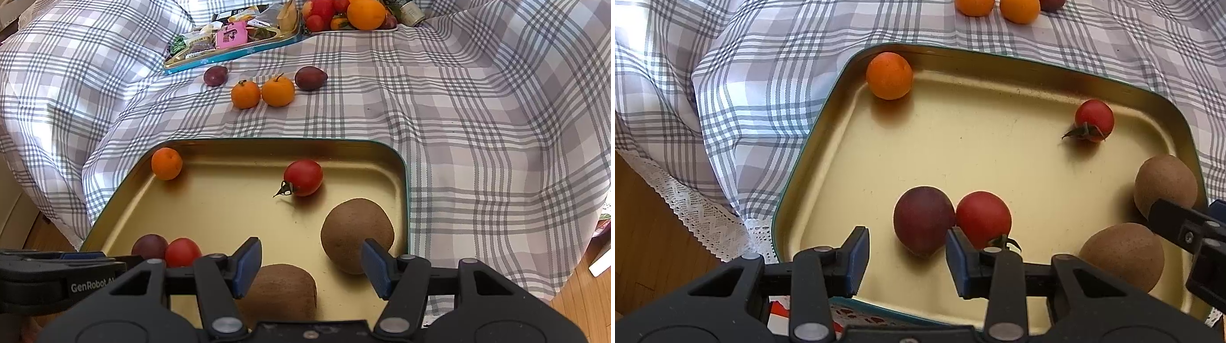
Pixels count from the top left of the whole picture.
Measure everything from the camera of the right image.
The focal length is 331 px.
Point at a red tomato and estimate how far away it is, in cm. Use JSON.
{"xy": [983, 218], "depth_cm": 19.1}
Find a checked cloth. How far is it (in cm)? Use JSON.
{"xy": [686, 2], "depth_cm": 31.2}
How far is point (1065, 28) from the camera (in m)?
0.321
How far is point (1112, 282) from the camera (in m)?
0.075
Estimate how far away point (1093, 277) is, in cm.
8.1
